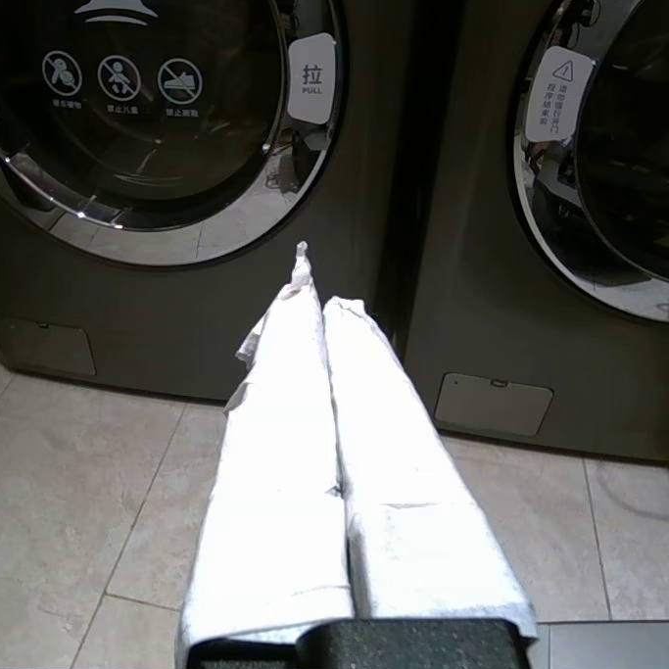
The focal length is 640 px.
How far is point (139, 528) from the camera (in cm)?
95.4
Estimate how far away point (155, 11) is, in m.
0.726
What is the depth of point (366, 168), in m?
0.809
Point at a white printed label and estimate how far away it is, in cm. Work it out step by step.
Location: (563, 72)
Endpoints: (531, 89), (580, 104)
Apparent span = √((580 − 531)² + (104 − 89)²) = 51 px
Physical span ≈ 5.5 cm
Depth = focal length × physical span ÷ apparent span = 640 × 5.5 ÷ 51 = 69.0 cm
